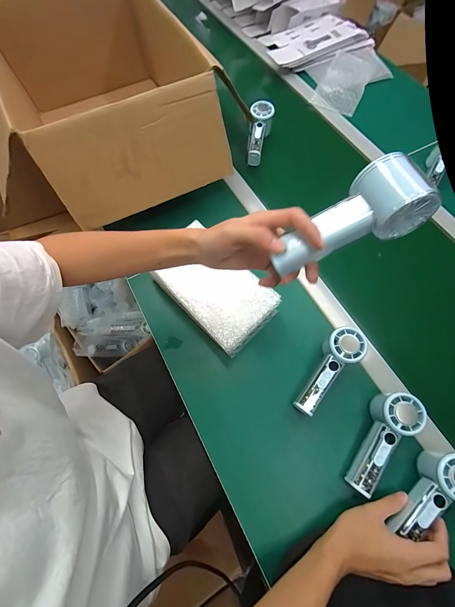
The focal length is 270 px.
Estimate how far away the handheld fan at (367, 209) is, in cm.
26.5
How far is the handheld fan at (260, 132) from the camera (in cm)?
66.2
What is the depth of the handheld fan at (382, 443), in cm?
39.4
